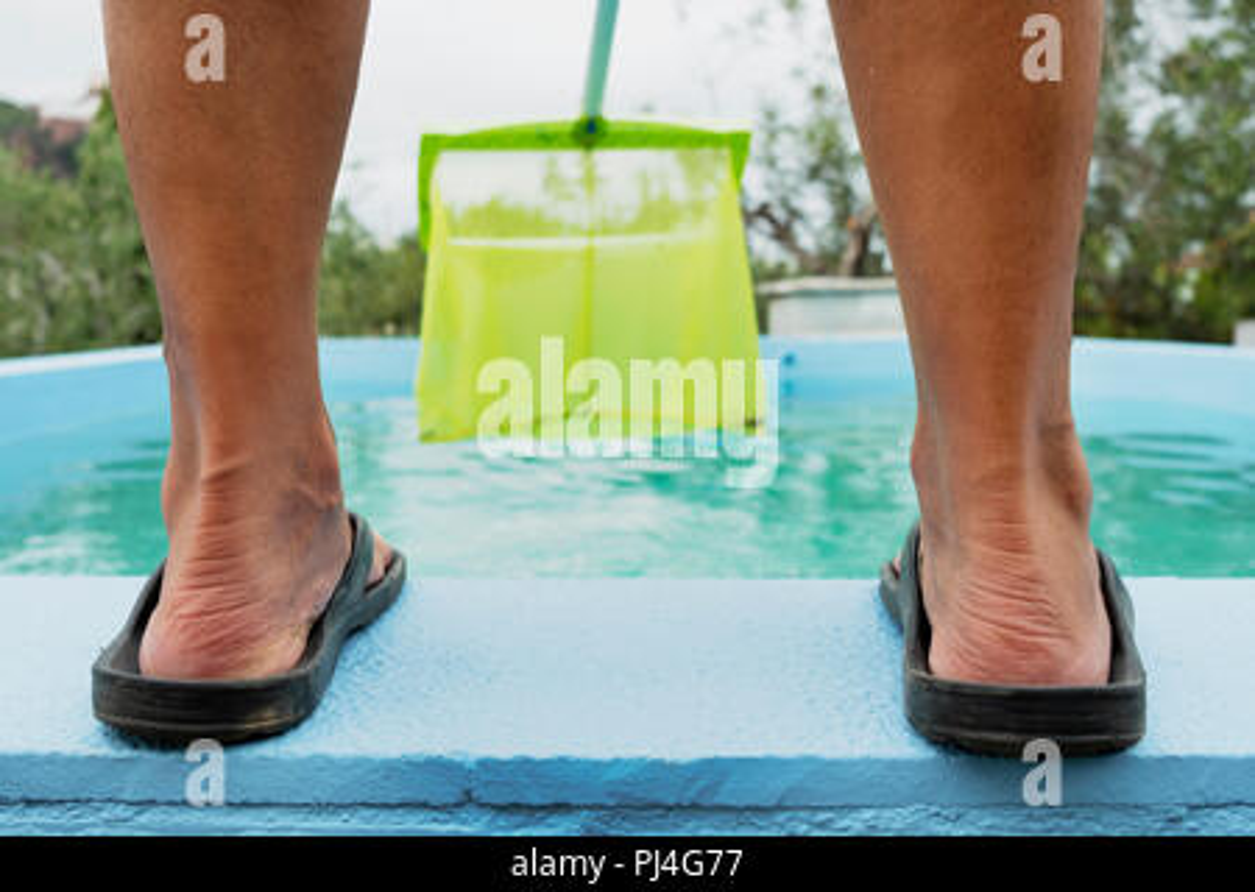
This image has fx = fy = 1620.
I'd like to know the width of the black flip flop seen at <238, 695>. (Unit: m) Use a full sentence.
To fit around the black flip flop seen at <238, 695>, the fingers should spread 0.096 m.
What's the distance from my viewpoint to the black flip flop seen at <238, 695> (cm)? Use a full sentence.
Relative to the camera, the black flip flop seen at <238, 695> sits at a depth of 77.1 cm.
